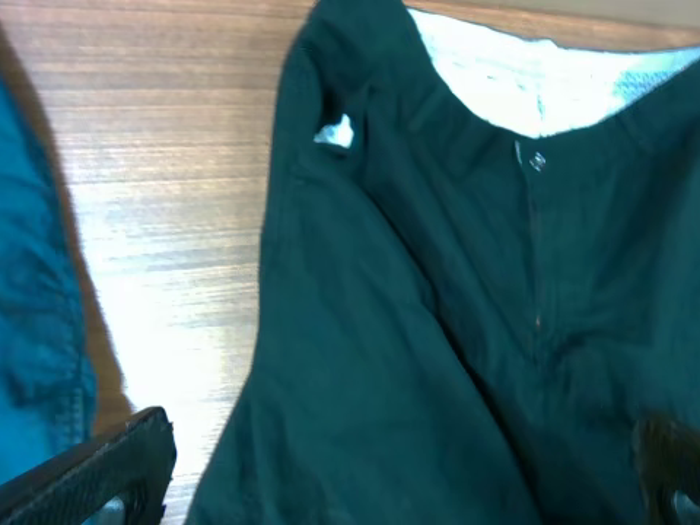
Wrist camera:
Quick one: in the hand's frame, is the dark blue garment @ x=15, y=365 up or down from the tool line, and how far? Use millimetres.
down by 90

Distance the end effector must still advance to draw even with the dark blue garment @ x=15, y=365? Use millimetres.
133

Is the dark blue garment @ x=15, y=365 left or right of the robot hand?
left

